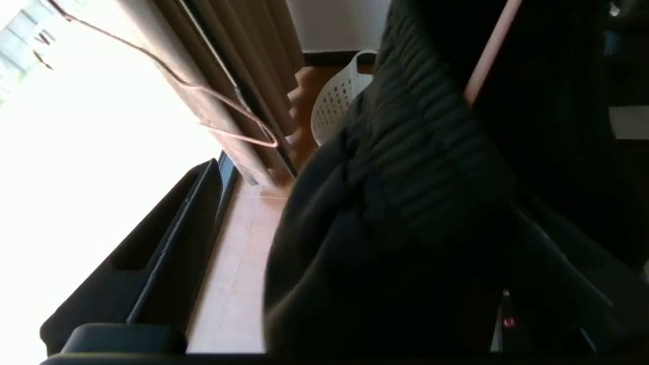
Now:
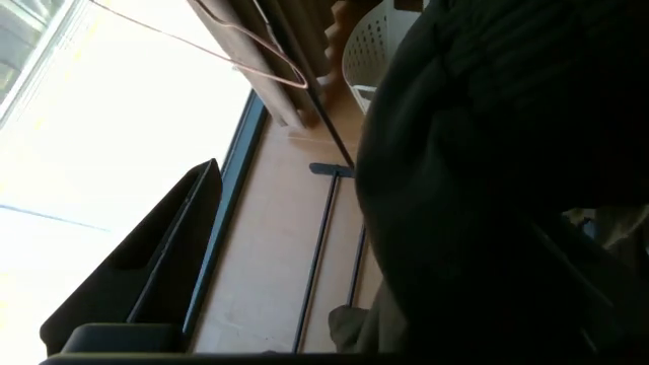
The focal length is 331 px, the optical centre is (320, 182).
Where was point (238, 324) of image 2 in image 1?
out of view
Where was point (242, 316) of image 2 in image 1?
out of view
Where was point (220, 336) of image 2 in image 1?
out of view
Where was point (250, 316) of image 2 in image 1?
out of view
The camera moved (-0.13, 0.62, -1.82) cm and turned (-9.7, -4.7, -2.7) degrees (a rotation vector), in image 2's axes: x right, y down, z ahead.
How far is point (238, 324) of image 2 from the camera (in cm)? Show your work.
Match in image 1: out of view, so can't triangulate
Estimated depth ~ 131.4 cm
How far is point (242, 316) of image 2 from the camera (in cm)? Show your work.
Match in image 1: out of view, so can't triangulate
Estimated depth ~ 132.3 cm
